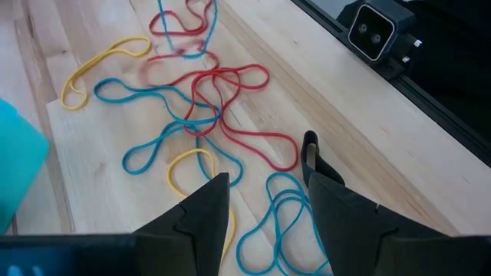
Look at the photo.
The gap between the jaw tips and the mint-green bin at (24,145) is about 9.1 in.
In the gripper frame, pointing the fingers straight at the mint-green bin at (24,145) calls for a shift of 8.1 in left and 0.9 in down.
